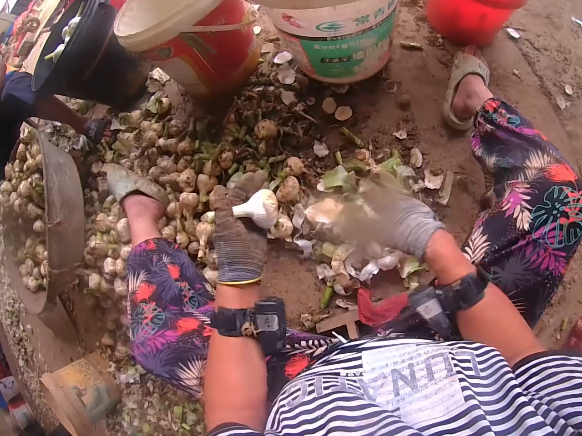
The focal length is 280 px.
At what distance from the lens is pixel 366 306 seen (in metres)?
0.594

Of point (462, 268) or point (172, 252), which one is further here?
point (172, 252)

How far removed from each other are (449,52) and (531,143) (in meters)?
0.457

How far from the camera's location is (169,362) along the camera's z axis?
403 millimetres

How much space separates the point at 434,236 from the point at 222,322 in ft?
0.937

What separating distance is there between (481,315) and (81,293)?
144.0cm

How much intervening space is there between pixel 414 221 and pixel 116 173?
73.2 centimetres

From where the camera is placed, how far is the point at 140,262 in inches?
21.55

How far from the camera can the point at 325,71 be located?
585 millimetres

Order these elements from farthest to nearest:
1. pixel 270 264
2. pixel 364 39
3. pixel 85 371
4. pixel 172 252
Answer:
pixel 85 371, pixel 270 264, pixel 172 252, pixel 364 39

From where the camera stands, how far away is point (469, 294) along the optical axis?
0.871ft

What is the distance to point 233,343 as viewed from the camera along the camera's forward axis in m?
0.321

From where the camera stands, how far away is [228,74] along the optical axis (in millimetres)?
657

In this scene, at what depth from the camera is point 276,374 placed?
1.360ft

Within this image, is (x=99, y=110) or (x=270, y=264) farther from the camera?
(x=99, y=110)

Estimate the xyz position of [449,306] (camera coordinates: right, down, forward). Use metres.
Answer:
(0.191, 0.107, 0.289)

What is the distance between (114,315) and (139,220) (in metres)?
0.502

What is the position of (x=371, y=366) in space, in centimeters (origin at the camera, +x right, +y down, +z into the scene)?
(8.5, 16.5, 27.0)

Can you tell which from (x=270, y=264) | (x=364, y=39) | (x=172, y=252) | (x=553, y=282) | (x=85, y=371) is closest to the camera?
(x=553, y=282)

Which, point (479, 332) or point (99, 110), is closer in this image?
point (479, 332)

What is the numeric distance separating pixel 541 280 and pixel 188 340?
546mm

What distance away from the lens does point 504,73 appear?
0.527m

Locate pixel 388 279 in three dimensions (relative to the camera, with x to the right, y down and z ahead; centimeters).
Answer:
(23.1, 14.6, 63.2)
